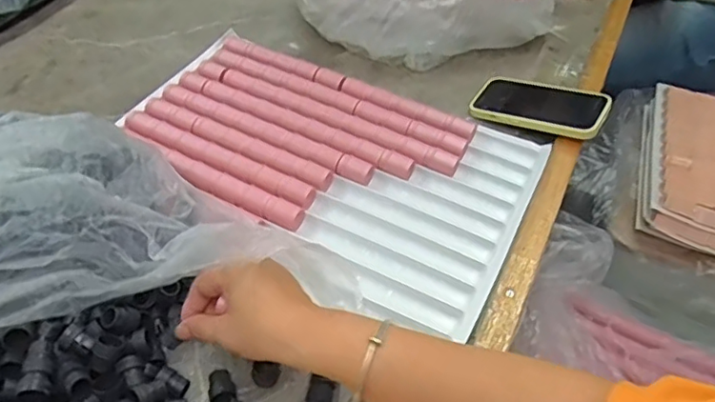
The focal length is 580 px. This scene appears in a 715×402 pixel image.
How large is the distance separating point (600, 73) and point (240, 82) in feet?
1.484

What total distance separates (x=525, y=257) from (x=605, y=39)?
17.30 inches

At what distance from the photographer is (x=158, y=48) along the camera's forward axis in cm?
78.9

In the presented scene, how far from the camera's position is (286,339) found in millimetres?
389

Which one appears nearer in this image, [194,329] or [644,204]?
[194,329]

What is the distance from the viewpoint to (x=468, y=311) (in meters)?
0.513

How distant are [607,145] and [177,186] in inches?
29.84

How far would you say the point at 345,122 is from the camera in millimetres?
657

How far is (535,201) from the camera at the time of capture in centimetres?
58.9

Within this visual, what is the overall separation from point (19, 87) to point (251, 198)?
36.7cm

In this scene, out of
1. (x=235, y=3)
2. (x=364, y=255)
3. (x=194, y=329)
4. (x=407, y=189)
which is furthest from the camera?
(x=235, y=3)

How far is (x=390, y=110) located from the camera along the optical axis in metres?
0.676

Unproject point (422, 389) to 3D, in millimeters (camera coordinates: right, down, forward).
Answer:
(42, 121, 371)

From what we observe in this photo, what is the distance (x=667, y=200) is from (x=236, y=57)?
0.642m

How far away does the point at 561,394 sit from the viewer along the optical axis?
35.2cm

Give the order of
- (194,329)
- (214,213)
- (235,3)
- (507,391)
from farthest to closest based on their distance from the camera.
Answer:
(235,3)
(214,213)
(194,329)
(507,391)

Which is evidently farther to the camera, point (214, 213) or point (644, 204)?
point (644, 204)

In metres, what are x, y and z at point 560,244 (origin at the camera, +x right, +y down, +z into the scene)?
(0.267, 0.057, 0.762)

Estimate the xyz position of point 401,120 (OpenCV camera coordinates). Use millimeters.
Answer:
(51, -93, 665)

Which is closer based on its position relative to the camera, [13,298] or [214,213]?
[13,298]

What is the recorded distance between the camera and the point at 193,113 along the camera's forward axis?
0.657 m

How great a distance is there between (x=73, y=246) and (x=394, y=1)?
1.593 ft

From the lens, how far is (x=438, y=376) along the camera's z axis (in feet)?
1.214
